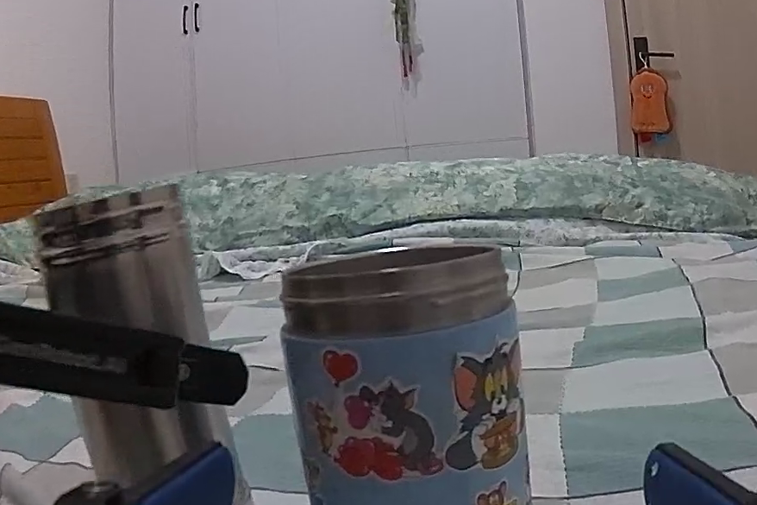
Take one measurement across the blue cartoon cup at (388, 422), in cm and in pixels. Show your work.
Real size ≈ 7.6 cm
Edges: (296, 434), (523, 407)
Size in the image = sqrt((523 - 296)^2 + (434 - 407)^2) = 229 px
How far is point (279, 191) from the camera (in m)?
1.239
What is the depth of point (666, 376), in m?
0.393
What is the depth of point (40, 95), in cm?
199.4
